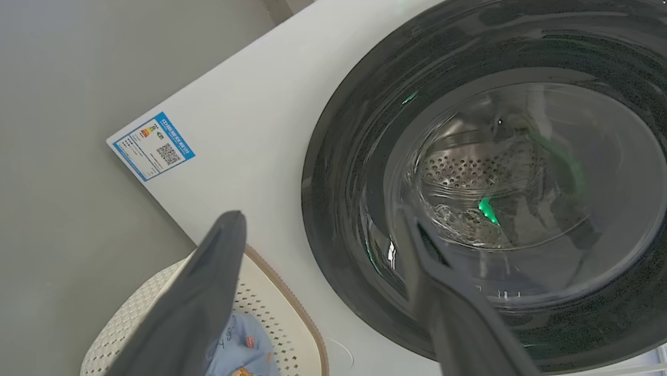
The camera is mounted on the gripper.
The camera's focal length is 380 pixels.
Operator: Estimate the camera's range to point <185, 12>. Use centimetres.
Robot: Around 70.6 cm
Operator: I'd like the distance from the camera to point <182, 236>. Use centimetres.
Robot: Around 57.1 cm
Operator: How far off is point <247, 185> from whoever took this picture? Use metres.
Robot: Around 0.474 m
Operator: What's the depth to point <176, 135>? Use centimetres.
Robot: Around 45.2 cm
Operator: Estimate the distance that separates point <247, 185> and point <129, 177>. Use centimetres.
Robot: Around 18.6 cm
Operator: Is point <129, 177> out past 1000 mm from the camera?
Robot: No
